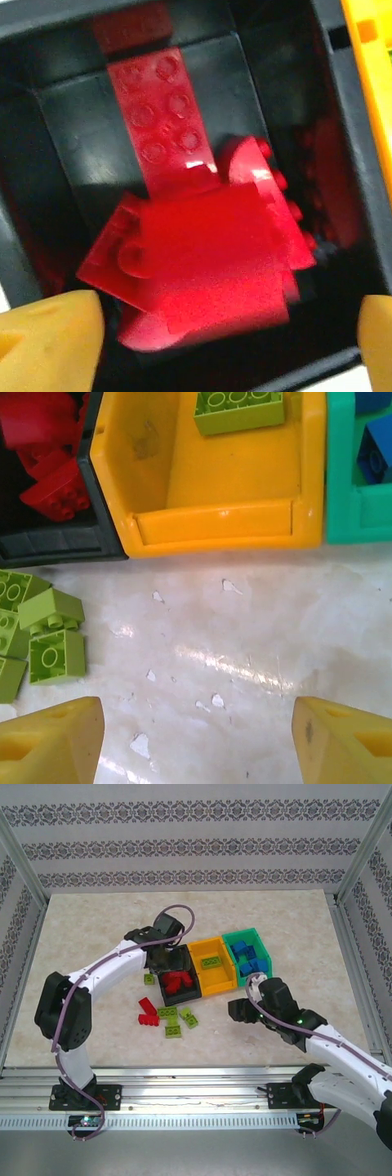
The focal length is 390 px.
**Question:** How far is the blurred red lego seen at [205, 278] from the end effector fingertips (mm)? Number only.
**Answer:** 48

